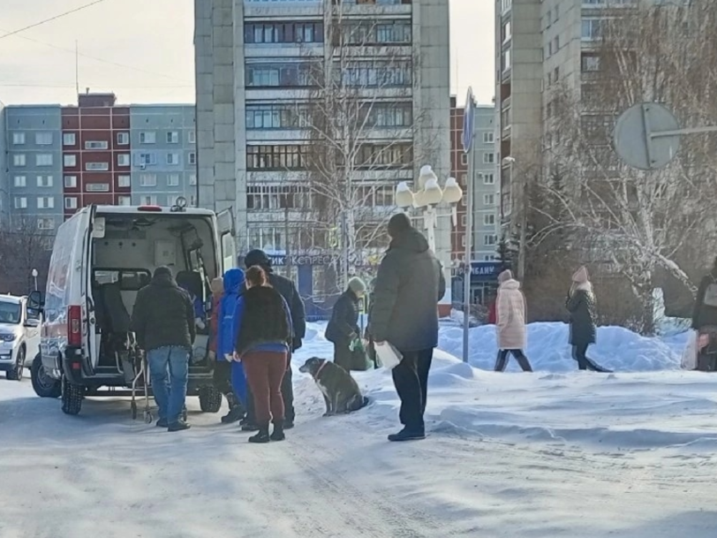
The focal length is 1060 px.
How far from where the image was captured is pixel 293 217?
4900 cm

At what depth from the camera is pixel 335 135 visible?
129 feet

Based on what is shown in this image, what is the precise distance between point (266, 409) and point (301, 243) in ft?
113

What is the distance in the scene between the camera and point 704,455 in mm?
7504

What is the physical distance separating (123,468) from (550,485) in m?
3.58

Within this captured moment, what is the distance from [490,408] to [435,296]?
5.49 ft

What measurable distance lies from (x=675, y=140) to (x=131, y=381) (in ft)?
22.3

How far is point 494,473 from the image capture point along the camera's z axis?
7.17 meters

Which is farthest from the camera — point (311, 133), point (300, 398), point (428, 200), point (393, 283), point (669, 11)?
point (311, 133)

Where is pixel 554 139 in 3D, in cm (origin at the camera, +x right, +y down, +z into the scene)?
(778, -514, 4186)

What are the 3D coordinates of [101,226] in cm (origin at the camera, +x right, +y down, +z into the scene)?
(-299, -49, 1249)

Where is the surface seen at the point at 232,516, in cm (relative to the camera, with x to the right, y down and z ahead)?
(-76, 149, 644)

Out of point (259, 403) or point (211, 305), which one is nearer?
point (259, 403)

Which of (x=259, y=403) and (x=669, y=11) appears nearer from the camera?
(x=259, y=403)

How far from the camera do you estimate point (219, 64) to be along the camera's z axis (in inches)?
2606

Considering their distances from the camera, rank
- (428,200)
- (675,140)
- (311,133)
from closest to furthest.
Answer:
(675,140) < (428,200) < (311,133)

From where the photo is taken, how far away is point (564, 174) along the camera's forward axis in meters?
38.8

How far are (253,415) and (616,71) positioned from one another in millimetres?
26554

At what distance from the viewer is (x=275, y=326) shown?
10251mm

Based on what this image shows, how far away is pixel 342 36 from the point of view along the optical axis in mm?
41356

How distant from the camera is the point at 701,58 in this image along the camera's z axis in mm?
32077

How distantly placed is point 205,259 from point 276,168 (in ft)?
160
